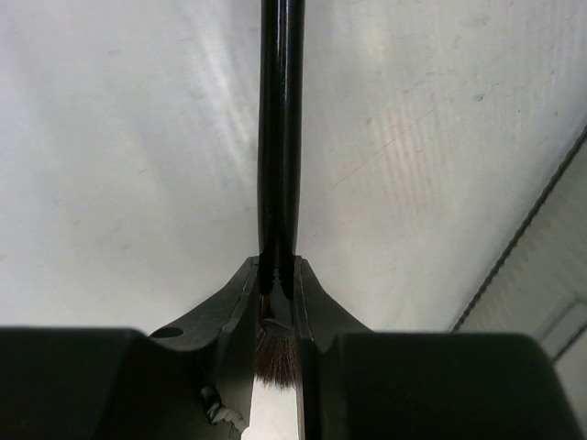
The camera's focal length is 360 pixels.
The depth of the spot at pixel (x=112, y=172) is 152 mm.
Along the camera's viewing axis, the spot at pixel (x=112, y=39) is 126 mm out.
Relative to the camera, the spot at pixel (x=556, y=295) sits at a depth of 121 mm.
